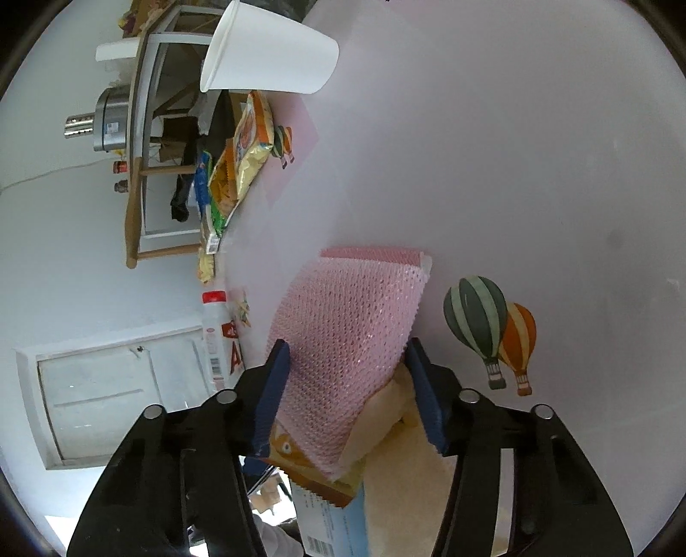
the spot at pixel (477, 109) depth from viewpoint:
2.5 inches
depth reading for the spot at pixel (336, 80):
4.2 inches
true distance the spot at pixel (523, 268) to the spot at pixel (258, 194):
7.6 inches
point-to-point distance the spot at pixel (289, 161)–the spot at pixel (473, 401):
6.3 inches
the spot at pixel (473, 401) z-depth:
2.5 inches
